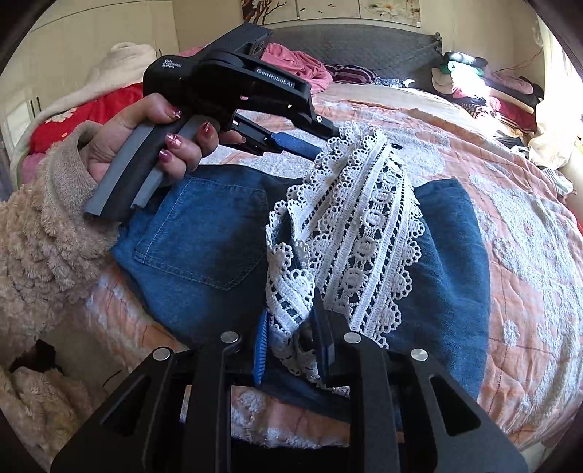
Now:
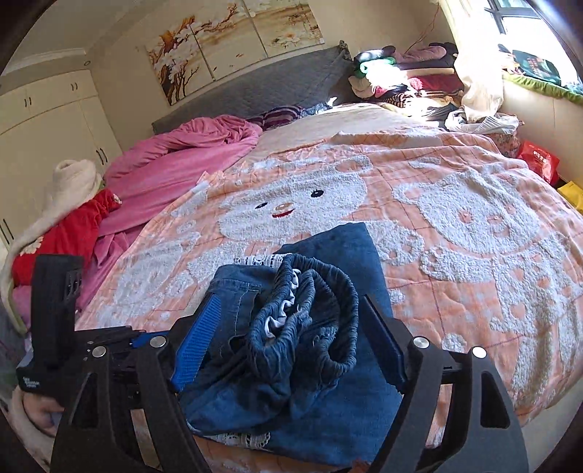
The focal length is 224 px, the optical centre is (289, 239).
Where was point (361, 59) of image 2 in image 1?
[451, 57]
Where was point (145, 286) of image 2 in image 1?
hidden
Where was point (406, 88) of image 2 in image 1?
[484, 103]
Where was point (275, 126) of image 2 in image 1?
[346, 82]
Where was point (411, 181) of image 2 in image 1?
[485, 177]
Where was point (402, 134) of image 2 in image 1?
[480, 136]
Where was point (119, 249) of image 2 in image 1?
hidden
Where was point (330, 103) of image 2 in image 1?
[406, 82]
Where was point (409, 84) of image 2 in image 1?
[488, 100]
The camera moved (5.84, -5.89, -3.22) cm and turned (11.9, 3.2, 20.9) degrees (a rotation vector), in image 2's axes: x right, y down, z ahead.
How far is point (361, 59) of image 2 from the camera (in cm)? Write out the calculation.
Match in image 1: (451, 57)
Lens distortion: too large to triangulate
Estimated depth ≈ 125.4 cm
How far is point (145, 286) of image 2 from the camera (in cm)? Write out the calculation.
Match in image 1: hidden, so can't triangulate
Estimated depth ≈ 37.4 cm
